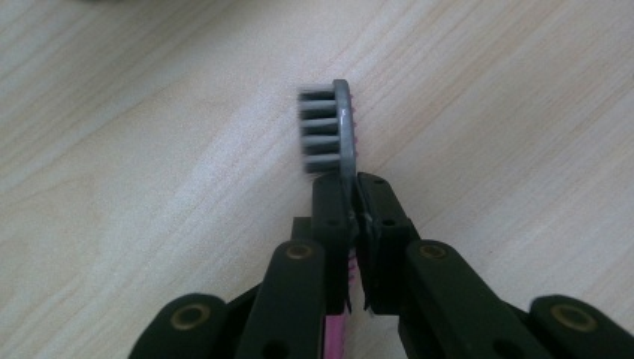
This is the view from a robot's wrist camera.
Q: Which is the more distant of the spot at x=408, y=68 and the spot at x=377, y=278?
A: The spot at x=408, y=68.
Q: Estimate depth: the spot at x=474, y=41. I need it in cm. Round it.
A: ~12 centimeters.
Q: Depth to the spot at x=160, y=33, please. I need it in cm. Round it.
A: ~11 centimeters.
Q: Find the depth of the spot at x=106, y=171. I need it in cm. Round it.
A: ~11 centimeters.
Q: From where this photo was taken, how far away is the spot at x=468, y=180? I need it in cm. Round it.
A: ~12 centimeters.
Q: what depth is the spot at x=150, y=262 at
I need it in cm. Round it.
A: ~11 centimeters.
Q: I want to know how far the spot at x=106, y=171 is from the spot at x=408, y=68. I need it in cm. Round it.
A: ~11 centimeters.
